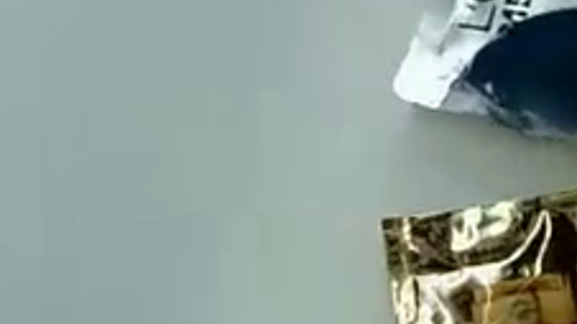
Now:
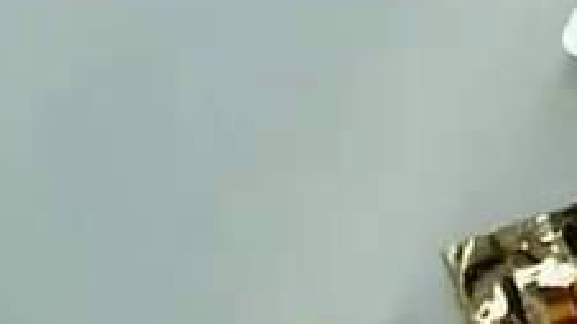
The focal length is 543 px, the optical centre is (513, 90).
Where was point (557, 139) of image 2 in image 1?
[416, 190]
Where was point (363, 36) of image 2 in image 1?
[211, 119]
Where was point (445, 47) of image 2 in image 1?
[288, 114]
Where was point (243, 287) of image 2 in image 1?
out of view
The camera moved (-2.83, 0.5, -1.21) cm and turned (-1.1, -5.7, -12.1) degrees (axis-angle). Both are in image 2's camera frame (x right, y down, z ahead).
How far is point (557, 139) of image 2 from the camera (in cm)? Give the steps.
In image 1: (416, 190)
Lens distortion: small
With the camera's turn undone = (416, 190) rotated by (1.1, 5.7, 12.1) degrees = (453, 161)
Shift in x = 453 − 557 = -104 px
Pixels from centre = 453 − 513 = -60 px
Depth = (focal length × move right − pixels from centre × move ahead) / shift = (543 × (-2.83) − (-60) × (-1.21)) / (-104) = (-1536.69 − 72.6) / (-104) = -1609.29 / (-104) = 15.5 cm
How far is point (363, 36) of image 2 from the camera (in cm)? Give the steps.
In image 1: (211, 119)
Lens distortion: too large to triangulate
Estimated depth ≈ 16.5 cm
